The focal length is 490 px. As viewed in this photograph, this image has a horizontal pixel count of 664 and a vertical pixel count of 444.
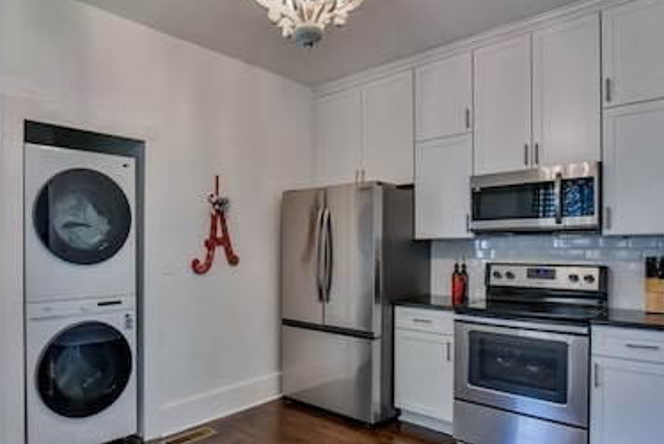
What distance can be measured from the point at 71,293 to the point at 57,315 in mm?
153

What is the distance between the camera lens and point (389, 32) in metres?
3.59

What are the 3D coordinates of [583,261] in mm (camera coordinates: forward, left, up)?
(3557, -1662, -287)

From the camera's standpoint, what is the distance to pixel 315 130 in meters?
4.72

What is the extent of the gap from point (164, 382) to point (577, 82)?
3357 millimetres

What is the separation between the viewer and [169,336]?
131 inches

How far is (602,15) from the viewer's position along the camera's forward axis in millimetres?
3308

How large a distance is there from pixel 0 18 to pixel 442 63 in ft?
9.73

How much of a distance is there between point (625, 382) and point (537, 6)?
229 cm

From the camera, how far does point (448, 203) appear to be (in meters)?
3.87

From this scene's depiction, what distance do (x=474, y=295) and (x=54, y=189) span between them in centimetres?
312

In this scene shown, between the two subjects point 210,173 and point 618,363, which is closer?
point 618,363

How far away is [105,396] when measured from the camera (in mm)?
2949

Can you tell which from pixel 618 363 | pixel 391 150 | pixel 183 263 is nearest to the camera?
pixel 618 363

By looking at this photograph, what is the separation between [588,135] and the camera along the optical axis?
334 centimetres

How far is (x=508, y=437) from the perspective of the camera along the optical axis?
315cm

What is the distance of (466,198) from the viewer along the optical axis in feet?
12.4

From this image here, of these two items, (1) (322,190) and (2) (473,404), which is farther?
(1) (322,190)

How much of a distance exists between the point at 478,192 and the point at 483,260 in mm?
578

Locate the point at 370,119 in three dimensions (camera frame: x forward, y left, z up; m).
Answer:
(4.33, -0.29, 0.85)

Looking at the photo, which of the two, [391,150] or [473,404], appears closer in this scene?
[473,404]

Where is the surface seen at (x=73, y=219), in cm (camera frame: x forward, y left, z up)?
(287, 161, 2)

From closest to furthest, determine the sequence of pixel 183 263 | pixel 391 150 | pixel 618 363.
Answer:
pixel 618 363 → pixel 183 263 → pixel 391 150
